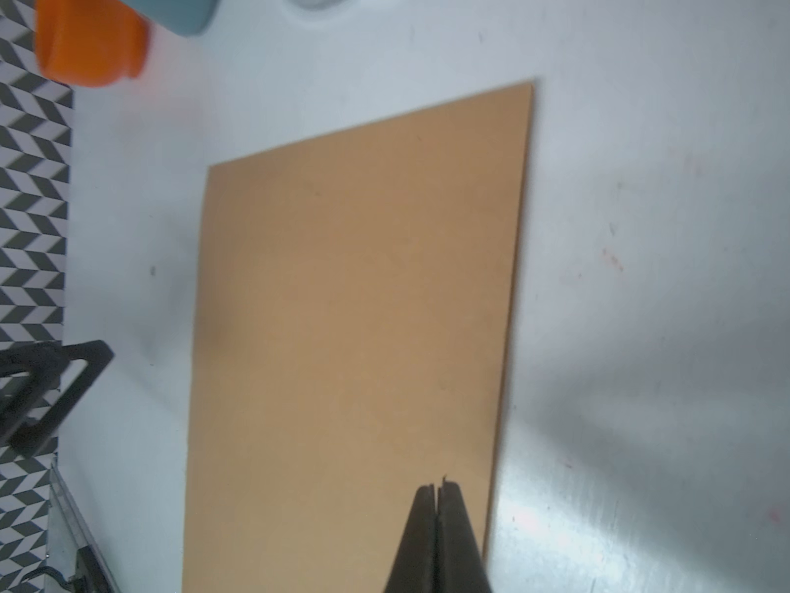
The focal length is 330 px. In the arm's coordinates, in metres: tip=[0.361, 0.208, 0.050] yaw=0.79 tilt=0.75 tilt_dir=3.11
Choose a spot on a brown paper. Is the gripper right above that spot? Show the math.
Brown paper: pixel (361, 225)
Going straight down, the gripper lands at: (477, 457)
Error right in the picture ≈ -0.058 m
Error up in the picture ≈ 0.092 m
Picture right, in the arm's axes = (cos(yaw), sin(yaw)) = (cos(0.79), sin(0.79)) = (0.704, 0.710)
Picture up, in the arm's axes = (-sin(yaw), cos(yaw)) = (-0.710, 0.704)
Move = error right × picture right + error up × picture up = -0.058 × (0.704, 0.710) + 0.092 × (-0.710, 0.704) = (-0.106, 0.024) m
Target = tip + move = (0.361, 0.208) + (-0.106, 0.024) = (0.255, 0.232) m
Distance to move = √((-0.106)² + 0.024²) = 0.109 m
Lined up (within 0.02 m)? 0.109 ≥ 0.02, so no
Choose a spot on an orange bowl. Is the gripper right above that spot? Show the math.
Orange bowl: pixel (91, 35)
Going straight down, the gripper lands at: (477, 457)
Error right in the picture ≈ -0.305 m
Error up in the picture ≈ 0.262 m
Picture right, in the arm's axes = (cos(yaw), sin(yaw)) = (cos(0.79), sin(0.79)) = (0.704, 0.710)
Picture up, in the arm's axes = (-sin(yaw), cos(yaw)) = (-0.710, 0.704)
Move = error right × picture right + error up × picture up = -0.305 × (0.704, 0.710) + 0.262 × (-0.710, 0.704) = (-0.401, -0.032) m
Target = tip + move = (0.361, 0.208) + (-0.401, -0.032) = (-0.040, 0.176) m
Distance to move = √((-0.401)² + (-0.032)²) = 0.402 m
Lined up (within 0.02 m)? 0.402 ≥ 0.02, so no
